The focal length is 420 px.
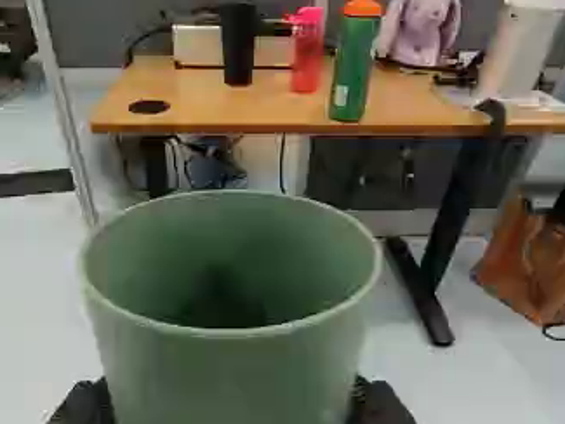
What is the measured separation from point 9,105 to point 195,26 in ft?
8.323

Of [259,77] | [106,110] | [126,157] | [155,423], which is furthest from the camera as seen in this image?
[126,157]

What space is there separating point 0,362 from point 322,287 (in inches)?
53.33

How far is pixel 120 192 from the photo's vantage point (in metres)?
1.622

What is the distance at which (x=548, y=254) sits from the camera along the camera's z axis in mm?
1433

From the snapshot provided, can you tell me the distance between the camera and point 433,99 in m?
1.093

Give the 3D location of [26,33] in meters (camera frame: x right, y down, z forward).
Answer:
(-1.833, -1.264, 3.030)

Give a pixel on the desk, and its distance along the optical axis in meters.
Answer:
(263, 113), 0.964 meters

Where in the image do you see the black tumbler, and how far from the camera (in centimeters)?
(237,44), 106.8 centimeters

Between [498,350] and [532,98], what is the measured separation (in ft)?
2.406

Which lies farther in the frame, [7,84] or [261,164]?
[7,84]

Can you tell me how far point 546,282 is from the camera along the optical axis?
1.443 metres

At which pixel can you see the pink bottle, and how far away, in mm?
(306, 51), 1047 mm

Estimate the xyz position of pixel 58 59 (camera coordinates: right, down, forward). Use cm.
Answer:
(-73.2, -48.9, 137.7)

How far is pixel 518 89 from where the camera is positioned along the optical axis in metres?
1.106

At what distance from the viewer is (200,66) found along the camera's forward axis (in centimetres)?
127.1

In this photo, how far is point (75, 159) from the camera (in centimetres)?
151.7

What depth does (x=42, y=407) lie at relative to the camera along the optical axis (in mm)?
981

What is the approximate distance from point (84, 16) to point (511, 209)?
151.6 centimetres

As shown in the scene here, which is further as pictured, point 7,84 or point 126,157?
point 7,84

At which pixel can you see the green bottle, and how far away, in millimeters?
(353, 61), 871 millimeters
